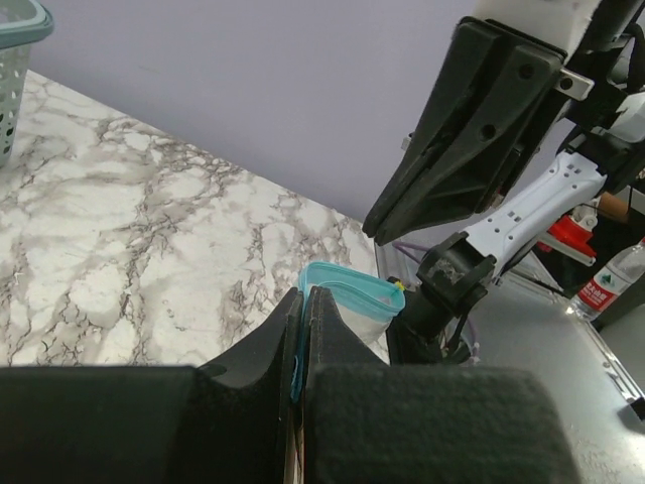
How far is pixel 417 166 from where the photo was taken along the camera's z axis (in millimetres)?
217

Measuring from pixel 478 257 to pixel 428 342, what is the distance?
0.465 feet

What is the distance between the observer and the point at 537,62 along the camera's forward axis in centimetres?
18.9

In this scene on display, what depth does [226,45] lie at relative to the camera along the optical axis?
2.107 feet

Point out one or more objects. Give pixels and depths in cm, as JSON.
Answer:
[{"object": "zip-top bag", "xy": [348, 294], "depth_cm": 17.5}]

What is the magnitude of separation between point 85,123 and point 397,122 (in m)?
0.50

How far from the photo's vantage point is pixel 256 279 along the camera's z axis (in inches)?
19.58

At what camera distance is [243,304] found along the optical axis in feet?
1.49

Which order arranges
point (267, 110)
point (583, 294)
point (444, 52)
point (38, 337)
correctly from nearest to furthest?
point (38, 337) < point (444, 52) < point (267, 110) < point (583, 294)

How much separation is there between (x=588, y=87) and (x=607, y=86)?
0.406 feet

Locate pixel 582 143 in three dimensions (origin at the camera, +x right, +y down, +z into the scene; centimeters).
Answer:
(33.4, -13.5, 51.0)

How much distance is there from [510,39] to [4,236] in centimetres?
44.9

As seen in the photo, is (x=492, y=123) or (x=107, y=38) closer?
(x=492, y=123)

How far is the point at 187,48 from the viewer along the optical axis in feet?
2.12

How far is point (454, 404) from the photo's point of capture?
0.102 feet

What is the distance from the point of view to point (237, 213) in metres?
0.59

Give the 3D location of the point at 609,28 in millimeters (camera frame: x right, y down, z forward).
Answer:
(170, -131, 234)
